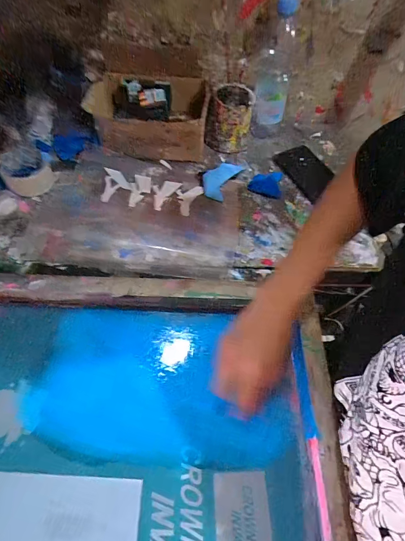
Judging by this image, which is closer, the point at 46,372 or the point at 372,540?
the point at 372,540

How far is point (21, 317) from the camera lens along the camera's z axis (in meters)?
0.440

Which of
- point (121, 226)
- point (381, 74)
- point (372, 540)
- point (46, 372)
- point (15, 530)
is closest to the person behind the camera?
point (372, 540)

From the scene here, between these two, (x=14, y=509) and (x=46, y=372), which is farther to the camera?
(x=46, y=372)

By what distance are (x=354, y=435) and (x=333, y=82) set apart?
63.1cm

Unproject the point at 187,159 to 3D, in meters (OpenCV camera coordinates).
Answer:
(-0.031, -0.218, 0.619)

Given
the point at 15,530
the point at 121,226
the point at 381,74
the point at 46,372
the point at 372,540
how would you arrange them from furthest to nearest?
the point at 381,74
the point at 121,226
the point at 46,372
the point at 15,530
the point at 372,540

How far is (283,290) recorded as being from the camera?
420mm

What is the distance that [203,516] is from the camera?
0.331 m

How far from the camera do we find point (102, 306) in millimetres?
452

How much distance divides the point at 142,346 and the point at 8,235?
304 mm

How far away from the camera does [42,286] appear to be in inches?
16.98

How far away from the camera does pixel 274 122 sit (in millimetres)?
650

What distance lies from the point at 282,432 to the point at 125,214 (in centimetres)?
40.9

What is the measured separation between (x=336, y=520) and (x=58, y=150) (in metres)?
0.682

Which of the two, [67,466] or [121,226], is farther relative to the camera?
[121,226]

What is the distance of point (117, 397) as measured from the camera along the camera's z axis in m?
0.399

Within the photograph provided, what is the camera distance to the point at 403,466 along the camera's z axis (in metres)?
0.235

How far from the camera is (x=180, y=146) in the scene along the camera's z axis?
59.2cm

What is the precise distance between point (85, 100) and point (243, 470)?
62.7 cm

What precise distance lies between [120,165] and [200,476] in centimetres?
52.3

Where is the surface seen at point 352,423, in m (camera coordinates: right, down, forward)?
(0.139, 0.141, 0.286)

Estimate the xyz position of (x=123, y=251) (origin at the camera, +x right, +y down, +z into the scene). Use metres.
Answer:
(-0.129, -0.030, 0.514)
